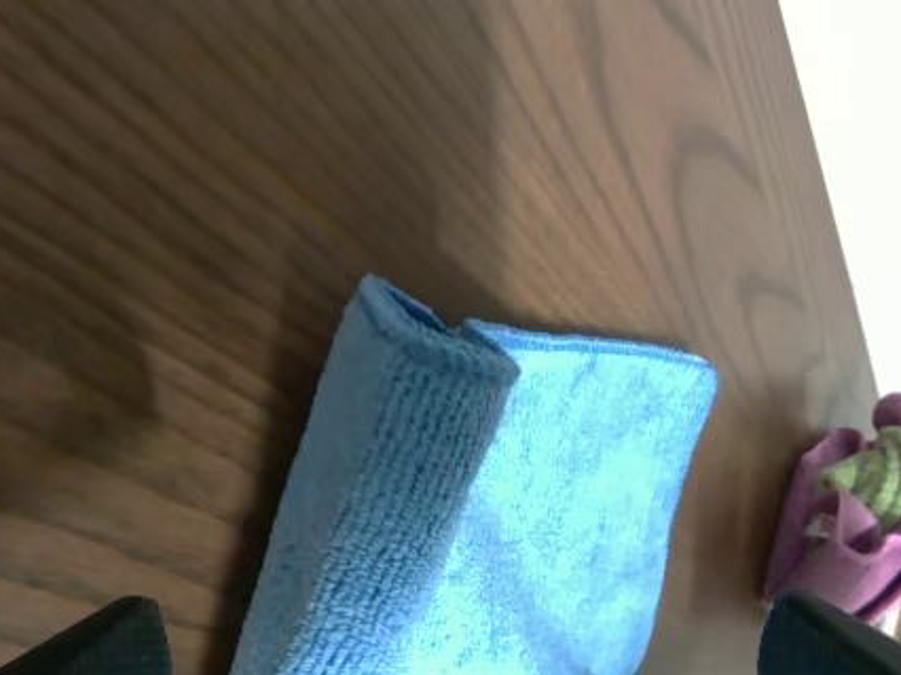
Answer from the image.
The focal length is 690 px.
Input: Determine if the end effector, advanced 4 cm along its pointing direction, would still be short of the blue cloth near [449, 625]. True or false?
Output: True
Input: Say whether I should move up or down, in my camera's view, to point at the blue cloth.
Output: Down
